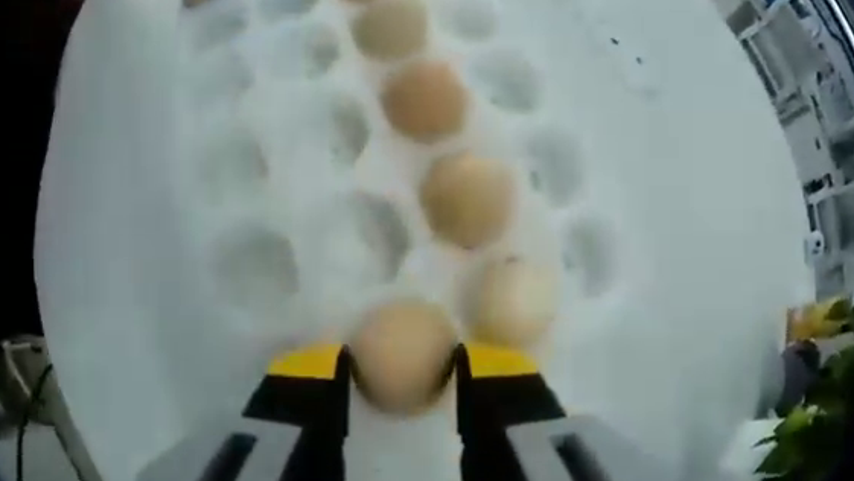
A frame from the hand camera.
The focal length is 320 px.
(1) Using depth, how far is the brown egg near (404, 344) from the tan egg near (468, 189)?
a) 3 inches
b) 2 inches
Solution: a
